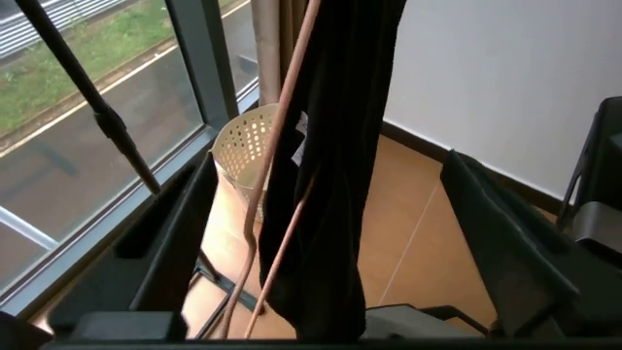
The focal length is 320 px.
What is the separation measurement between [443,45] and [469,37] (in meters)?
0.090

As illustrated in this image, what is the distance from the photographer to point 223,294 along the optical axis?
1105mm

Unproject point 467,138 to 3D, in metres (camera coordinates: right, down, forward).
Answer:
(0.672, -0.151, 1.308)

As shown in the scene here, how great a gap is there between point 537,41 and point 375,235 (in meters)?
0.828

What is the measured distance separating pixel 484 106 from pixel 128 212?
144.4cm

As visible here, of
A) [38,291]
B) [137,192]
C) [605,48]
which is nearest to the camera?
[605,48]

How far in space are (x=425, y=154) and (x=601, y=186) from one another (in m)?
1.156

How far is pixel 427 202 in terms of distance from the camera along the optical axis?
4.301 ft

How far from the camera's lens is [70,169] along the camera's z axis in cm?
108.5

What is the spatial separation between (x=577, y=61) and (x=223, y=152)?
117.0cm

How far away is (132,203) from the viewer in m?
1.271

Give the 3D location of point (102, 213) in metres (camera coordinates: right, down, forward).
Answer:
(-0.816, 0.155, 1.236)

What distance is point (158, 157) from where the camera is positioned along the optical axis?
4.545 feet

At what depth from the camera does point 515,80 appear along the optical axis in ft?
3.463

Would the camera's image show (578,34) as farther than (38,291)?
No

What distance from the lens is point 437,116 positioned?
132.3 cm

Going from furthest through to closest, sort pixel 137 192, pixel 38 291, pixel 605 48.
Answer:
pixel 137 192 > pixel 38 291 > pixel 605 48

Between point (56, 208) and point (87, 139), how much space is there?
0.900 ft

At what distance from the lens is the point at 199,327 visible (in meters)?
1.042

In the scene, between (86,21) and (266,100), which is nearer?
(86,21)

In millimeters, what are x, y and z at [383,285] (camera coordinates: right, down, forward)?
(268, 392, 1105)

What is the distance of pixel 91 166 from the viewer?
3.766ft
